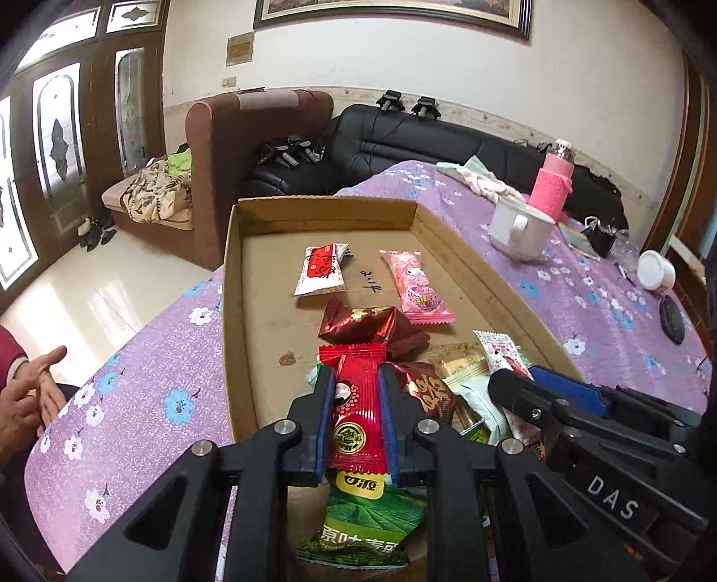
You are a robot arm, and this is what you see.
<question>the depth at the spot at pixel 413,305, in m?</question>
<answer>0.194 m.</answer>
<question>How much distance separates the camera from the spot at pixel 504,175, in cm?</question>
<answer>118.6 cm.</answer>
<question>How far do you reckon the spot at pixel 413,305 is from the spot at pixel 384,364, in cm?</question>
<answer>8.2 cm.</answer>
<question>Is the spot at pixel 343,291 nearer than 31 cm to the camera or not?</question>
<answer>Yes.</answer>
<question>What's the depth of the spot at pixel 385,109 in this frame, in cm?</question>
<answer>129.6 cm.</answer>
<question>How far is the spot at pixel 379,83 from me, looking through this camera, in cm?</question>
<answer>133.0 cm.</answer>
